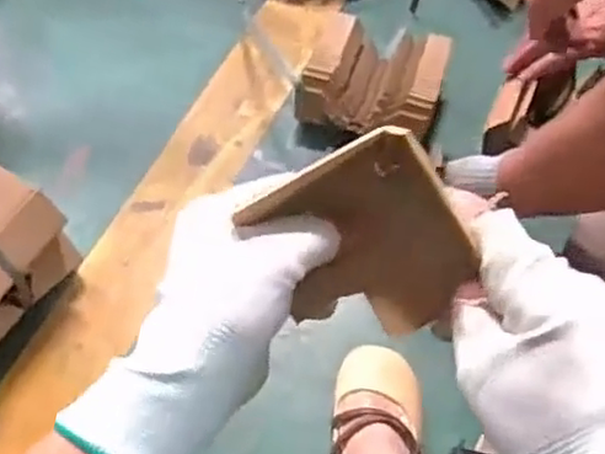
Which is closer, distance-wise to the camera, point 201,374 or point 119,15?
point 201,374

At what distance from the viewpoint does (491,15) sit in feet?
3.836

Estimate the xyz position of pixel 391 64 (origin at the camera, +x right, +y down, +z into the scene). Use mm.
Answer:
(114, -207, 1026)

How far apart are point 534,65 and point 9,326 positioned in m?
0.673

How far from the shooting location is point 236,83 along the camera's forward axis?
1.080 meters

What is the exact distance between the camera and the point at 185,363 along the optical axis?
0.308 m

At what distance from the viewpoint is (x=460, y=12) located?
118.3cm

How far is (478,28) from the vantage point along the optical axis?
3.832 feet

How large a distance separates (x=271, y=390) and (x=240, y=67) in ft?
1.582

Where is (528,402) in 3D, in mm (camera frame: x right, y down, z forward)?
(85, 67, 297)

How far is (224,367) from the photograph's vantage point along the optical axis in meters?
0.317

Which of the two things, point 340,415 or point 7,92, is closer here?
point 340,415

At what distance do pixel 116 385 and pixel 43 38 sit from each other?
92.1 centimetres

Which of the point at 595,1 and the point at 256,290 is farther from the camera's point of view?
the point at 595,1

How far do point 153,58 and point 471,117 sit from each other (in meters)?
0.461

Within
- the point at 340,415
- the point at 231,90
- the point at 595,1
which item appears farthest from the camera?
the point at 231,90

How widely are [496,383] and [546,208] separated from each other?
1.403ft

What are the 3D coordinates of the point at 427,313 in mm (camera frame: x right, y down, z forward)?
(56, 39, 357)

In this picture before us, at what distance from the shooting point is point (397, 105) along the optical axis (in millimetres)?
981

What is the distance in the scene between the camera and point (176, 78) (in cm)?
108.5

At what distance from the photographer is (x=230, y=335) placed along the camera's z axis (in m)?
0.317

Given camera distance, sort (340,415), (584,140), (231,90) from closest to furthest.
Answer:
(584,140), (340,415), (231,90)

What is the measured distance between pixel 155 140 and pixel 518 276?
779 mm
